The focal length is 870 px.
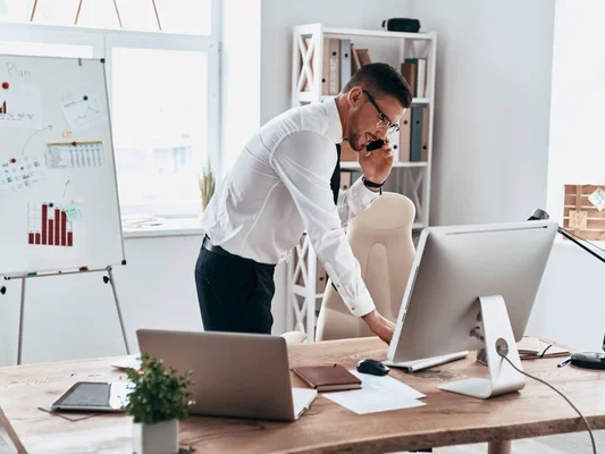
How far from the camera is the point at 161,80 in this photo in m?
4.74

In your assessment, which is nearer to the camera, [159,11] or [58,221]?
[58,221]

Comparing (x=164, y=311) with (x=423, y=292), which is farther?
(x=164, y=311)

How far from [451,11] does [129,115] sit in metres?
1.80

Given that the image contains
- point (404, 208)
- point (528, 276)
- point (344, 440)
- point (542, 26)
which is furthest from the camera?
point (542, 26)

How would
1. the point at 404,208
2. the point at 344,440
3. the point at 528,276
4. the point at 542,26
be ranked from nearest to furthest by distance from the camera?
1. the point at 344,440
2. the point at 528,276
3. the point at 404,208
4. the point at 542,26

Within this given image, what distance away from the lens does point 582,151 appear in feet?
13.5

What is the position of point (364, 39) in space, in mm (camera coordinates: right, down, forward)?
(338, -1017, 4693)

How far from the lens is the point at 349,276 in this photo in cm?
235

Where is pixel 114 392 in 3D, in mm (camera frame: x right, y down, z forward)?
(-435, 381, 2005)

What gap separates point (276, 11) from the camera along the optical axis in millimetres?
4470

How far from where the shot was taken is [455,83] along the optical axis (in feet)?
15.1

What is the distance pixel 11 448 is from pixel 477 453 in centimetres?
191

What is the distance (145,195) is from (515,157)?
1972mm

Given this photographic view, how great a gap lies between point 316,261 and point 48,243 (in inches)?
53.8

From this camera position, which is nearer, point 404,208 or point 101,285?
point 404,208

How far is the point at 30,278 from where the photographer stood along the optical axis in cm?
416

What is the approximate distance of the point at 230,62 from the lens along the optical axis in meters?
4.77

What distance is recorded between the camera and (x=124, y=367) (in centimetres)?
220

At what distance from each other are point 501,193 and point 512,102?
0.45 m

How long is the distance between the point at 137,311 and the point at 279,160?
2206 millimetres

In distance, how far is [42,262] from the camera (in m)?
3.63

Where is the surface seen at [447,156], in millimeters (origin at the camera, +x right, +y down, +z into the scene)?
(784, -383, 4675)
